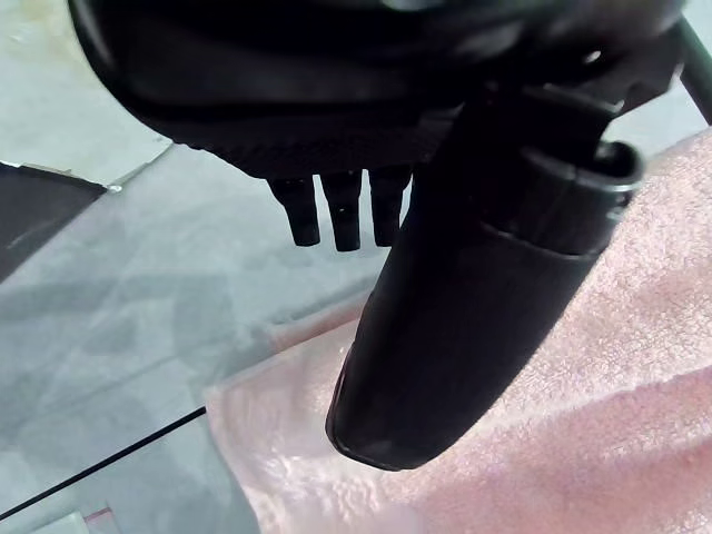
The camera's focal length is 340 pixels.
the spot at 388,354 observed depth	66 millimeters.
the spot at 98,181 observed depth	290 millimeters.
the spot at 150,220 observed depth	286 millimeters.
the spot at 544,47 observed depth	44 millimeters.
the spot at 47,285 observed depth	315 millimeters.
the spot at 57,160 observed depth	253 millimeters.
